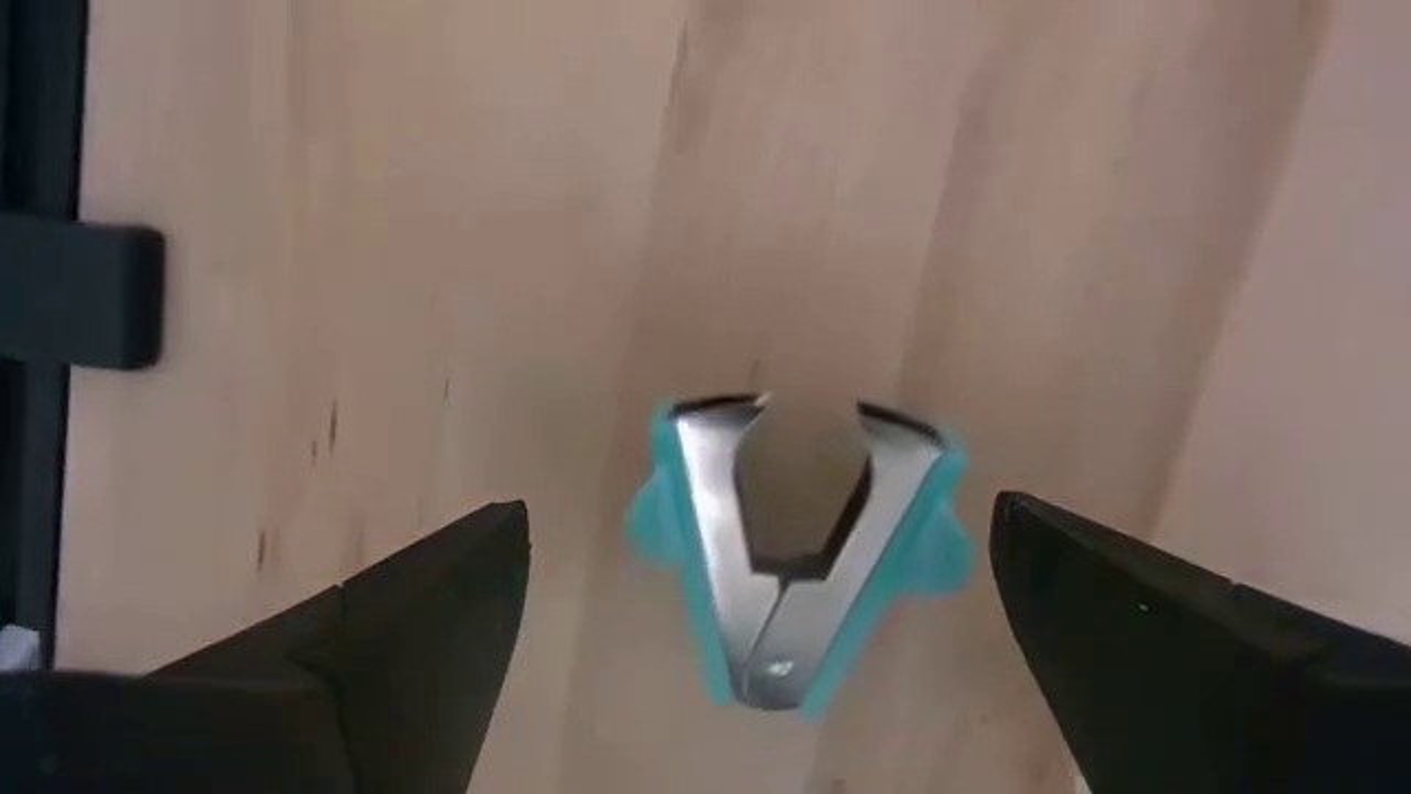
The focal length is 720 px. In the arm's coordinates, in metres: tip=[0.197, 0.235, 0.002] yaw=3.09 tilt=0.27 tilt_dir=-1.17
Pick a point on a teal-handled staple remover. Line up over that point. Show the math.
Teal-handled staple remover: at (777, 653)
Where the gripper would land: (770, 503)
Offset right in the picture ≈ 0.002 m
Offset up in the picture ≈ -0.021 m
Picture right, in the arm's axes = (cos(yaw), sin(yaw)) = (cos(3.09), sin(3.09)) = (-0.999, 0.052)
Picture up, in the arm's axes = (-sin(yaw), cos(yaw)) = (-0.052, -0.999)
Move = offset right × picture right + offset up × picture up = 0.002 × (-0.999, 0.052) + (-0.021) × (-0.052, -0.999) = (-0.001, 0.021) m
Target = tip + move = (0.197, 0.235) + (-0.001, 0.021) = (0.196, 0.256) m
Length of the move = √((-0.001)² + 0.021²) = 0.021 m
Lined up before moving (within 0.02 m)? 0.021 ≥ 0.02, so no
